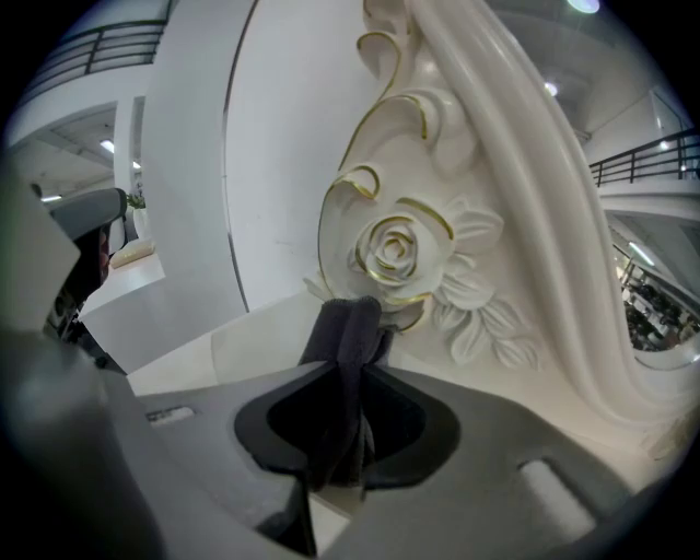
Input: Which one's nearer, the surface at (445, 357) or the surface at (485, 338)?
Output: The surface at (445, 357) and the surface at (485, 338) differ in depth, and the closer of them is the surface at (485, 338).
Input: Which one's nearer, the surface at (279, 149) or the cloth at (347, 326)?
Output: The surface at (279, 149) and the cloth at (347, 326) differ in depth, and the closer of them is the cloth at (347, 326).
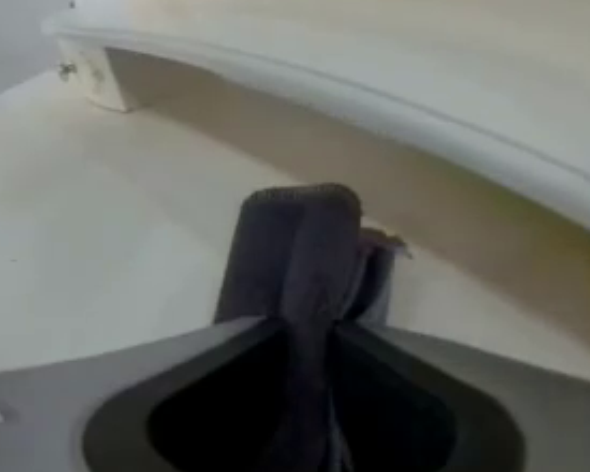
Input: Which one's nearer, the dark grey cloth at (292, 273) or the raised back ledge at (567, 185)?
Output: The dark grey cloth at (292, 273) and the raised back ledge at (567, 185) differ in depth, and the closer of them is the raised back ledge.
Input: Which one's nearer, the surface at (423, 290) or the surface at (277, 146)?
Output: The surface at (423, 290) and the surface at (277, 146) differ in depth, and the closer of them is the surface at (423, 290).
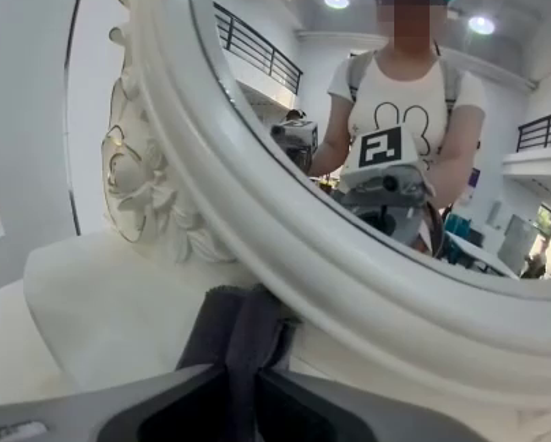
Input: Which one's nearer, the tabletop at (79, 308) or the cloth at (239, 329)?
Output: The tabletop at (79, 308) and the cloth at (239, 329) differ in depth, and the closer of them is the cloth.
Input: Which one's nearer, the surface at (210, 165) or the surface at (105, 302)?
Output: The surface at (210, 165) and the surface at (105, 302) differ in depth, and the closer of them is the surface at (210, 165).
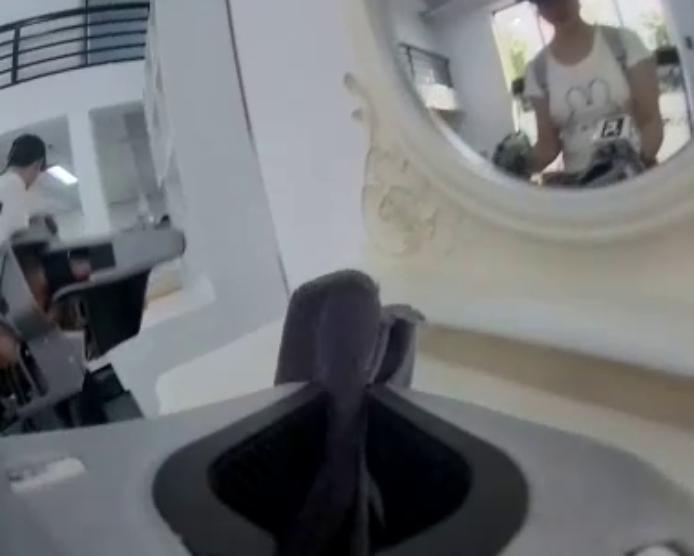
Input: Which one's nearer, the cloth at (336, 324) or the surface at (311, 160)?
Output: The cloth at (336, 324) and the surface at (311, 160) differ in depth, and the closer of them is the cloth at (336, 324).
Input: Which one's nearer, the surface at (548, 231) or the surface at (137, 50)?
Output: The surface at (548, 231) and the surface at (137, 50) differ in depth, and the closer of them is the surface at (548, 231).
